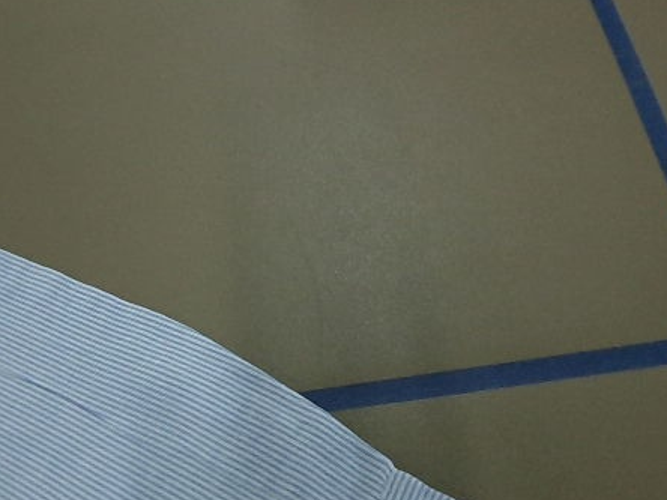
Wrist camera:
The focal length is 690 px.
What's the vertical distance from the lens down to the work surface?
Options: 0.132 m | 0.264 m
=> 0.264 m
